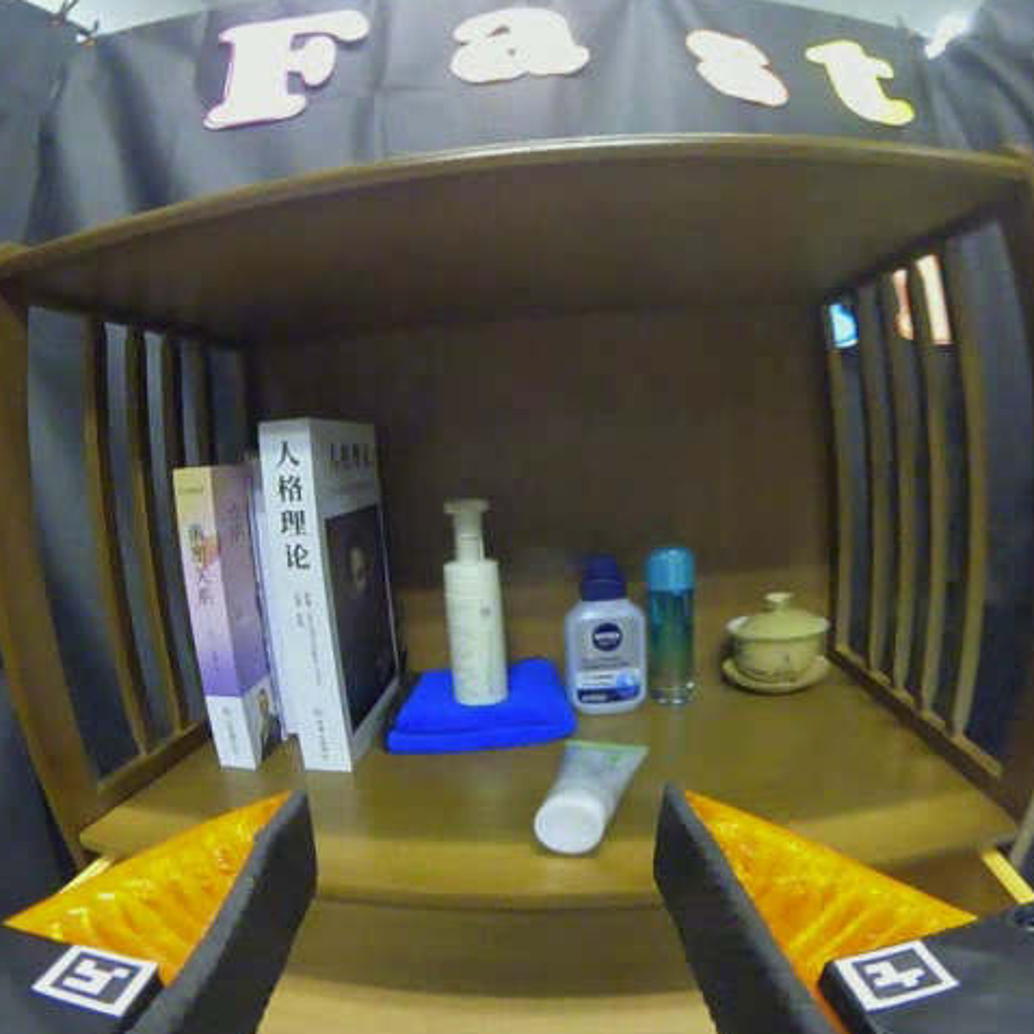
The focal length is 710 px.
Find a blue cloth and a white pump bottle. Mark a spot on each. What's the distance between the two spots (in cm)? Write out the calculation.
Blue cloth: at (531, 719), depth ~ 48.2 cm
White pump bottle: at (472, 574), depth ~ 53.7 cm
Difference in the image plane ~ 12.2 cm
Depth difference = 53.7 - 48.2 = 5.5 cm
Total distance = sqrt(difference in the image plane**2 + depth difference**2) = sqrt(12.2**2 + 5.5**2) = 13.4 cm
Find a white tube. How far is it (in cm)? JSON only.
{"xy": [598, 769], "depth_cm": 39.4}
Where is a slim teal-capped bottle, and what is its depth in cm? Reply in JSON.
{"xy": [665, 574], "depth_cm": 51.2}
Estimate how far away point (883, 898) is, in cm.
8.6
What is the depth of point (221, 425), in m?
0.586
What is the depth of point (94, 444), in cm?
40.8
